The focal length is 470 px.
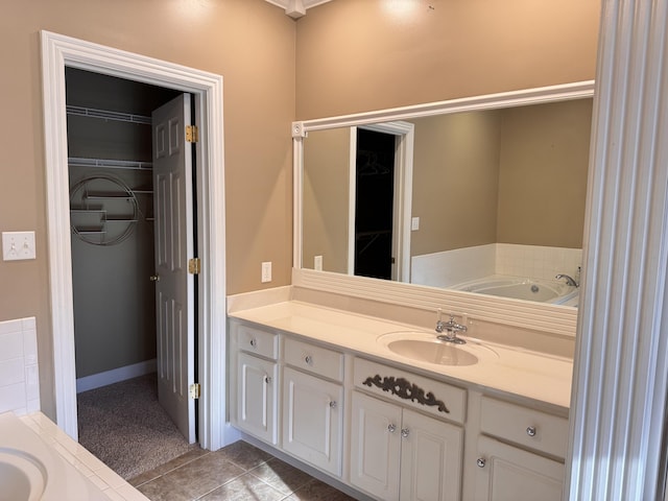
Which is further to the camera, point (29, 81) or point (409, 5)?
point (409, 5)

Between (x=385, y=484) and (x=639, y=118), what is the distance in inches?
69.6

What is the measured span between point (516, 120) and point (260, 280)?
1662mm

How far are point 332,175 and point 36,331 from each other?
67.4 inches

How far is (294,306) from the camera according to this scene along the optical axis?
294cm

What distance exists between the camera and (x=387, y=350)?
2.12m

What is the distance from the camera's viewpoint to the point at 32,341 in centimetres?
194

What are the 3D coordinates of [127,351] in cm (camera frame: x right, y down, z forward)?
(-166, 81, 381)

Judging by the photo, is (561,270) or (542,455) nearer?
(542,455)

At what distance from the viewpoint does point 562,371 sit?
1.85 m

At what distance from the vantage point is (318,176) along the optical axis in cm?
292

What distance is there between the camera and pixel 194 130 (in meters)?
2.62

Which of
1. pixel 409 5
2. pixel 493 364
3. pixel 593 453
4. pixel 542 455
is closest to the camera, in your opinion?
pixel 593 453

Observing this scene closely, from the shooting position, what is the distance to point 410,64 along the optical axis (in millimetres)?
2387

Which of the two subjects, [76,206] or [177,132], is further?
[76,206]

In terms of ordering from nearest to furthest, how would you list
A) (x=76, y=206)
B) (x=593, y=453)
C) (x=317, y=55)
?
1. (x=593, y=453)
2. (x=317, y=55)
3. (x=76, y=206)

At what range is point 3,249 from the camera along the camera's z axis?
185 cm

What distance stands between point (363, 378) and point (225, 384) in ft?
3.40

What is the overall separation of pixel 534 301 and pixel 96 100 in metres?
3.22

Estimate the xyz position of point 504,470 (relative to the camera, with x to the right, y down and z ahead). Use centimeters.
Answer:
(61, 79, 170)

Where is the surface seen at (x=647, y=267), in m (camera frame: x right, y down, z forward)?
(0.57, 0.03, 0.85)

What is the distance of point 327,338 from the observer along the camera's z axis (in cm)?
226

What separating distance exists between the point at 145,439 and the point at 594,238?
2804 millimetres
